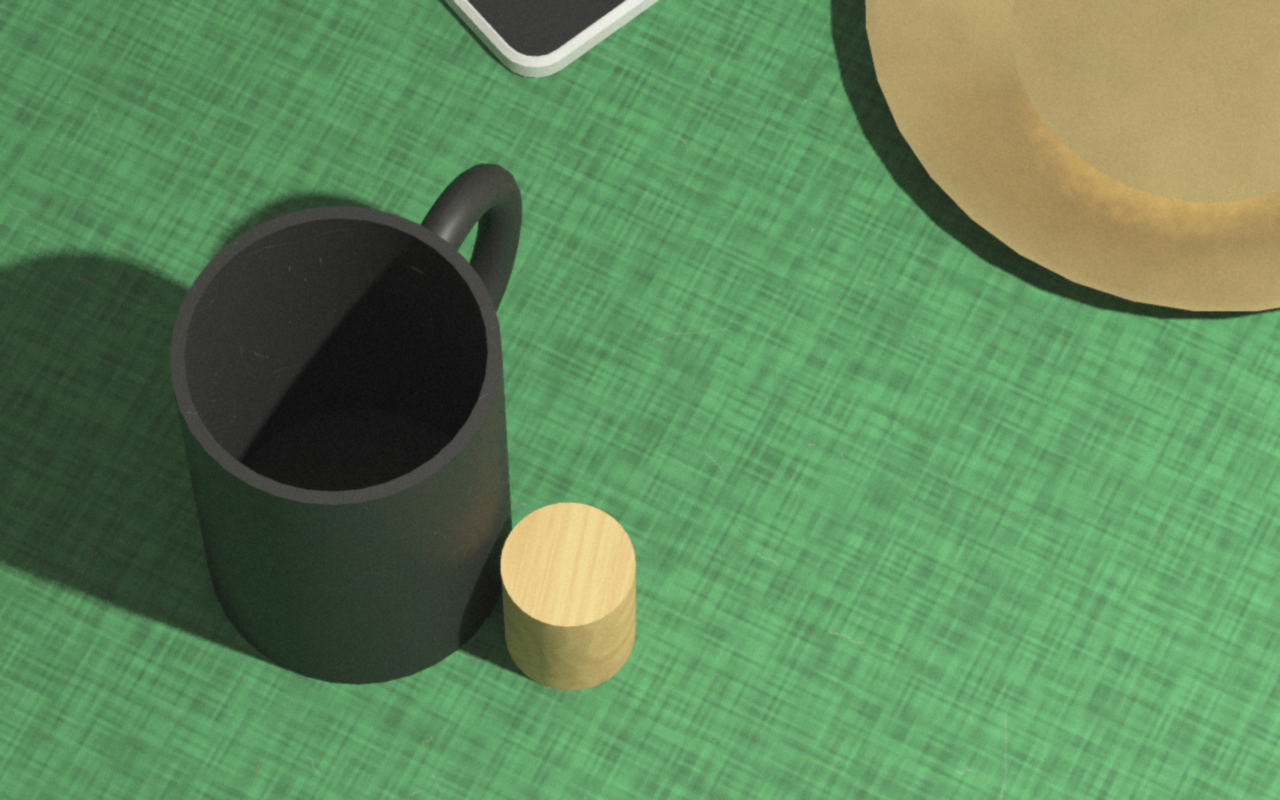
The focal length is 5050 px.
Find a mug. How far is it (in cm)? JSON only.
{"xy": [354, 403], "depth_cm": 116.3}
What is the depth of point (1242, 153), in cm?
119.4
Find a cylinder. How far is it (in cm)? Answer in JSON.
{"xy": [569, 596], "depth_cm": 110.9}
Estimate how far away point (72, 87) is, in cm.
120.6
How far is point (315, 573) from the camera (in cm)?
108.4
